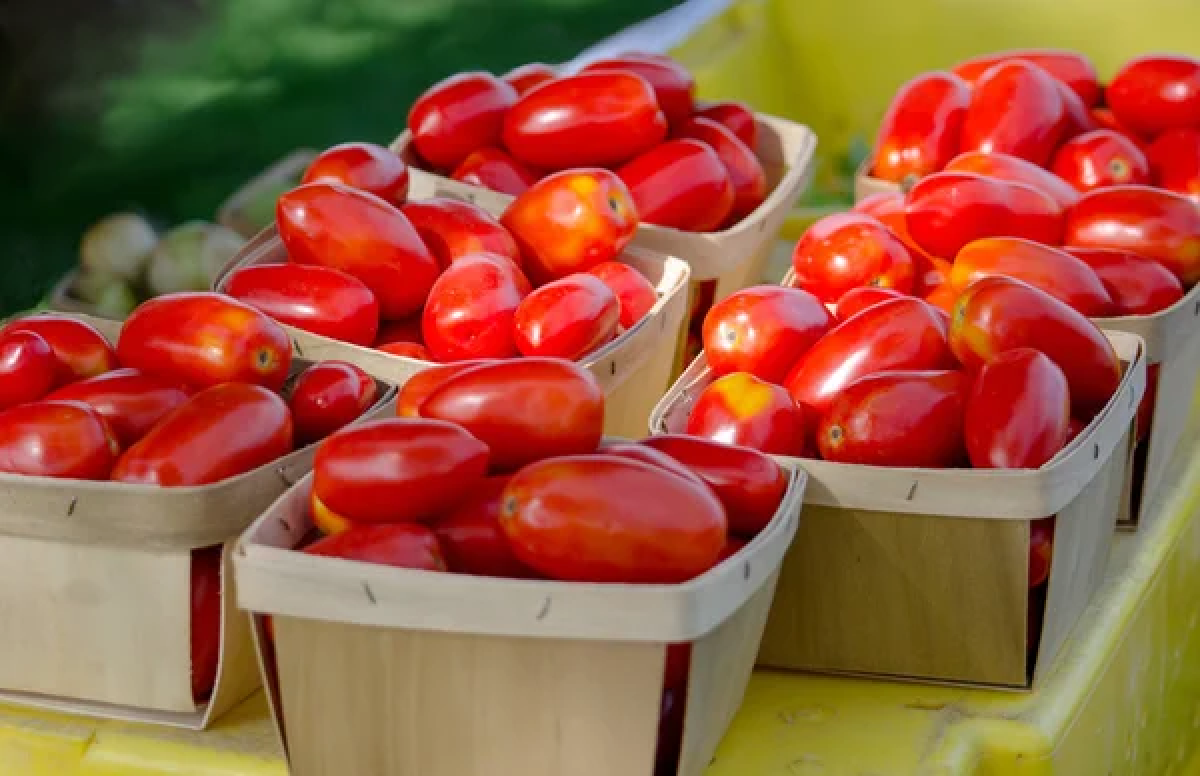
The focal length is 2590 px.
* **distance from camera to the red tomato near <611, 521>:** 76.0 cm
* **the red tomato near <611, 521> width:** 3.6 cm
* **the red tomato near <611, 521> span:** 6.6 cm
